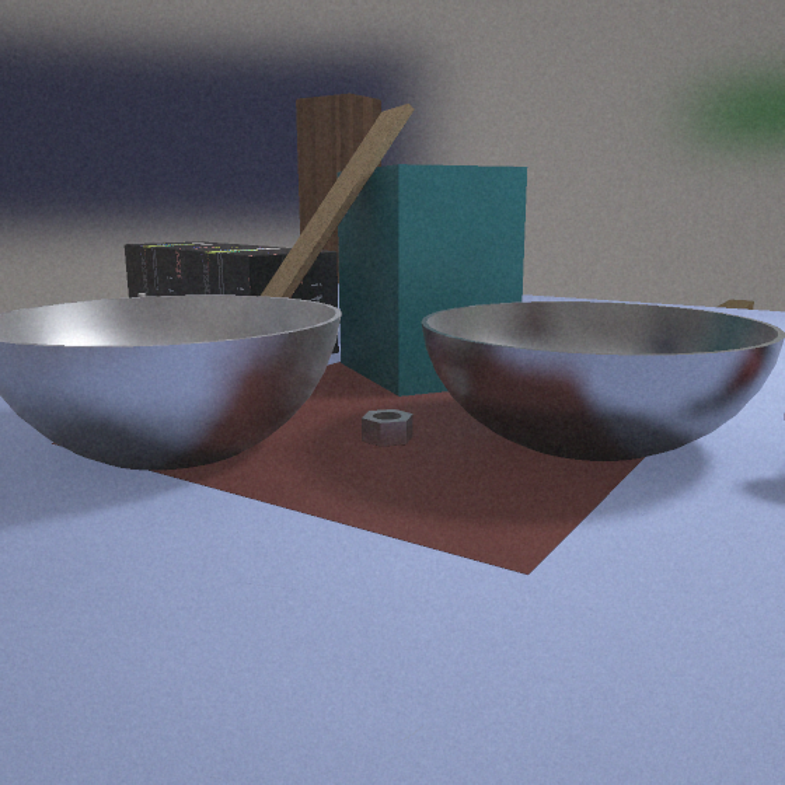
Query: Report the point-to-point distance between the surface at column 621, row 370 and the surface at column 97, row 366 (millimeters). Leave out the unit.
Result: 220
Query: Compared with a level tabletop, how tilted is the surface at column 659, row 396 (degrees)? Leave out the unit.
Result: 68
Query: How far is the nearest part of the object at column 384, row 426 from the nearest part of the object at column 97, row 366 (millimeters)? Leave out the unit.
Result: 31
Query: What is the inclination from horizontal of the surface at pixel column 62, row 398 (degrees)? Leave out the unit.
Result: 69
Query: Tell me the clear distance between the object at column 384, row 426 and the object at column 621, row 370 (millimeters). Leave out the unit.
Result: 24
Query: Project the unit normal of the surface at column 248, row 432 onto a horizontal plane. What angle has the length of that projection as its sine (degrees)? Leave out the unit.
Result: 48
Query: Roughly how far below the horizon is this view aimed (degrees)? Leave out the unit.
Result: 14
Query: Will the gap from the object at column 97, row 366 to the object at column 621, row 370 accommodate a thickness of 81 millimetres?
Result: no
